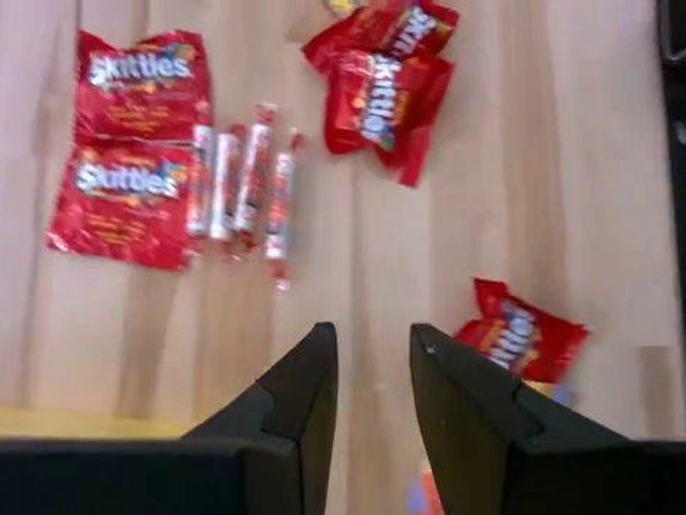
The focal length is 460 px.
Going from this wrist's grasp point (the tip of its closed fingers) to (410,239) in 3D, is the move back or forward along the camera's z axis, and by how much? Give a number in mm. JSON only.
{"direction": "forward", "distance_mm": 160}

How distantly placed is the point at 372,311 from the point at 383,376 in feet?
0.122

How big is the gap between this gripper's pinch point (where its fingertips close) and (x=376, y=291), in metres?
0.157

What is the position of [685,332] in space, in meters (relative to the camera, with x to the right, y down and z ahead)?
(0.192, 0.042, 0.262)

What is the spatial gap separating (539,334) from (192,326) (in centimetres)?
19.2

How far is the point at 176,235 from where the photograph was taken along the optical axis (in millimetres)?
267

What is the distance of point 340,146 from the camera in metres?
0.271

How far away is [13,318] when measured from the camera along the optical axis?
0.864 feet

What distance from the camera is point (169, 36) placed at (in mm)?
277

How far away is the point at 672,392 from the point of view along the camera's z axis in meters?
0.258

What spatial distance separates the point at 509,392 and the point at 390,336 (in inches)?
7.60

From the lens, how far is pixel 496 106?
28.1cm

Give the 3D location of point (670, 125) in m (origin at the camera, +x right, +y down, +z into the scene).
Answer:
(0.196, -0.079, 0.279)

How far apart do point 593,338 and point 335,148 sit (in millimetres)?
182

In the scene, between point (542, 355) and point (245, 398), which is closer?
point (245, 398)

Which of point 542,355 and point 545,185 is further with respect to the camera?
point 545,185

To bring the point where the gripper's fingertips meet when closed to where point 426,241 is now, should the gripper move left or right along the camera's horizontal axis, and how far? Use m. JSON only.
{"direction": "right", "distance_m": 0.041}

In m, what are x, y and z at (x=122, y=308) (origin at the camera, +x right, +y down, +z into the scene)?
(-0.128, 0.029, 0.264)

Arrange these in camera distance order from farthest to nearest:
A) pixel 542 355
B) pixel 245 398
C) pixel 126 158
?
1. pixel 126 158
2. pixel 542 355
3. pixel 245 398

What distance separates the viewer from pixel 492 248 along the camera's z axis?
0.883 ft

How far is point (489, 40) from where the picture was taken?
11.31 inches

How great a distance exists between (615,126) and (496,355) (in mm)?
157

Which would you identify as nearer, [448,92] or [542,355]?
[542,355]

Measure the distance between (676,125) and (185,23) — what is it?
1.006 feet

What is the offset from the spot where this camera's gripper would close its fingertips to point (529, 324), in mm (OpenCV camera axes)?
(92, 16, 140)

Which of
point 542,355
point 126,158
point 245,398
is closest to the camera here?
point 245,398

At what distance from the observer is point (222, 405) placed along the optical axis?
25.7 cm
